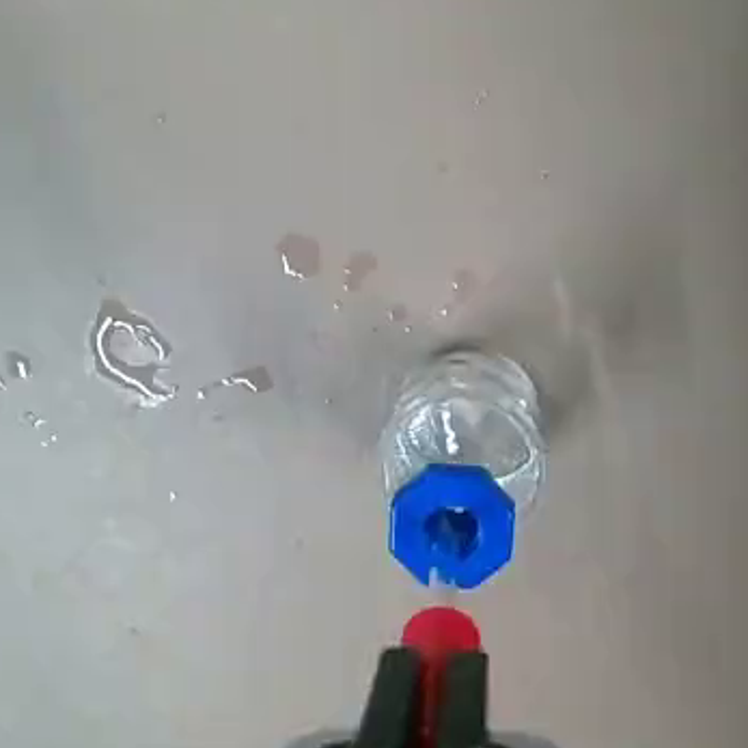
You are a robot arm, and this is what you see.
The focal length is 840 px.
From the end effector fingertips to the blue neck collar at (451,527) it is 3.3 inches.
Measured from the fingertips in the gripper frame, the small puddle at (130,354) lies 5.3 inches left, 2.0 inches up and 7.2 inches forward.
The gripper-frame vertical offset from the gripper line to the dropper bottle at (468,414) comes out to 1.4 inches up.
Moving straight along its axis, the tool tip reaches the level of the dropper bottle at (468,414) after 4.7 inches.
